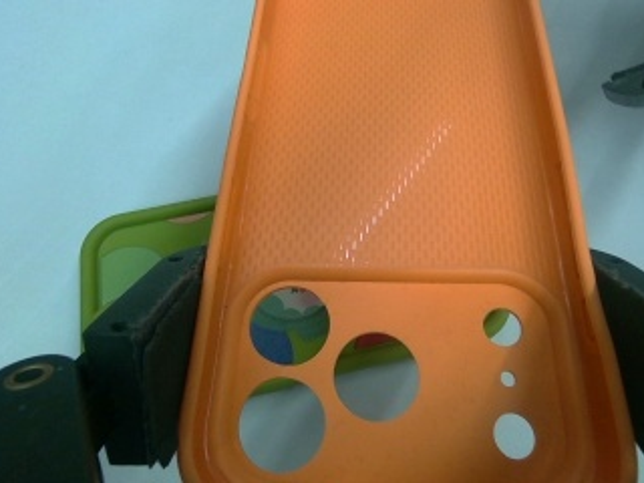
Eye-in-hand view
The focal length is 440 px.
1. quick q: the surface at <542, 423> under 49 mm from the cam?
No.
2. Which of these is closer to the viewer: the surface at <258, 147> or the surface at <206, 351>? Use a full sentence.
Weighing the surface at <258, 147> against the surface at <206, 351> for camera distance, the nearer is the surface at <206, 351>.
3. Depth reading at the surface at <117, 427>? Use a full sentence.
The estimated depth of the surface at <117, 427> from the camera is 64 mm.
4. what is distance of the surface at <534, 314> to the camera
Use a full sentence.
The camera depth at the surface at <534, 314> is 76 mm.
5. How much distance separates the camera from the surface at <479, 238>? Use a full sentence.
From the viewpoint of this photo, the surface at <479, 238> is 83 mm away.
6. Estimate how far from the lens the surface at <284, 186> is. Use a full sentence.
The distance between the lens and the surface at <284, 186> is 92 mm.
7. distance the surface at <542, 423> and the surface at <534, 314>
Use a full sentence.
A straight line from the surface at <542, 423> to the surface at <534, 314> would be 18 mm long.
